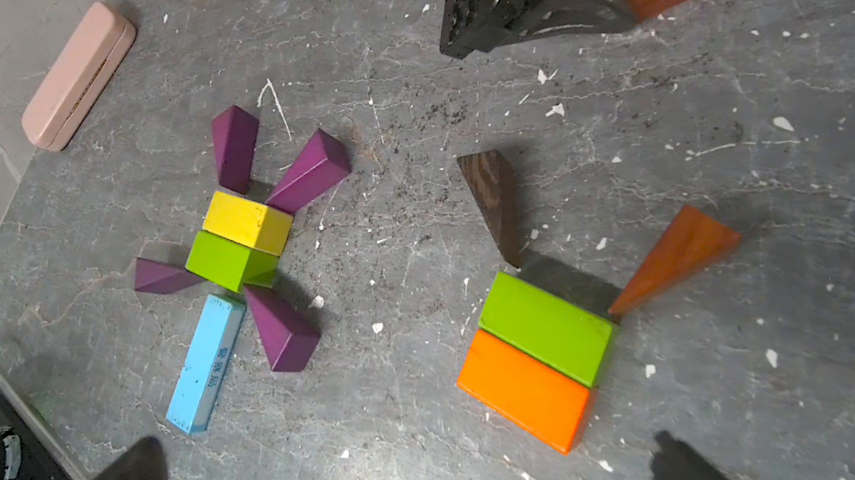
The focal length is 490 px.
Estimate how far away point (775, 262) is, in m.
0.23
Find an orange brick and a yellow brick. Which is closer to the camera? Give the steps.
Orange brick: pixel (523, 388), depth ≈ 23.4 cm
Yellow brick: pixel (248, 220), depth ≈ 34.8 cm
Comparison: 23.4 < 34.8
Closer: orange brick
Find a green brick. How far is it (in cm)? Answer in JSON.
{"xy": [231, 261], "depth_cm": 34.4}
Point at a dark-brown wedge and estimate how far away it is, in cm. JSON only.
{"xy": [493, 205], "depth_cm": 26.7}
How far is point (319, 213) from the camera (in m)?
0.36
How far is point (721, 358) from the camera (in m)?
0.23
